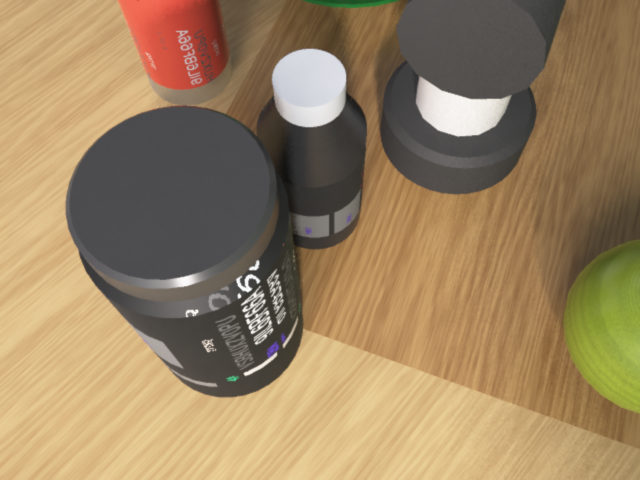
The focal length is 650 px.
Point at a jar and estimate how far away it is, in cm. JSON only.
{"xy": [192, 245], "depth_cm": 19.6}
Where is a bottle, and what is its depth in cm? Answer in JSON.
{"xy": [316, 146], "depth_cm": 27.5}
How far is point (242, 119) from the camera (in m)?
0.39
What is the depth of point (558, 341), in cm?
32.7
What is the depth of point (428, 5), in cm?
25.9
